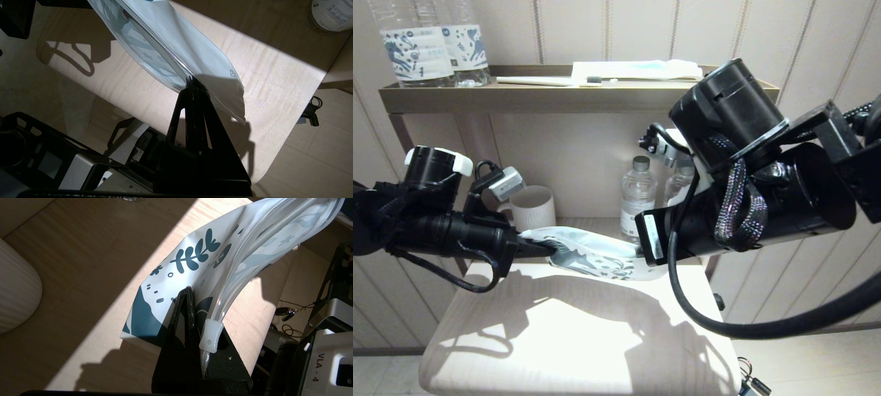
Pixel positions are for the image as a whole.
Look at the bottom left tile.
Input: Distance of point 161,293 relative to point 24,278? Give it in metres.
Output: Around 0.134 metres.
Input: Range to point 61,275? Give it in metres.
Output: Depth: 0.208 metres.
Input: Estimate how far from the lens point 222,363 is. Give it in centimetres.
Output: 7.7 centimetres, roughly.
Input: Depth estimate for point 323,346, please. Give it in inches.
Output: Roughly 14.8 inches from the viewpoint.
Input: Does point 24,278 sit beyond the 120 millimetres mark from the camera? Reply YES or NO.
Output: YES
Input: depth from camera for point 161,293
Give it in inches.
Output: About 5.1 inches.
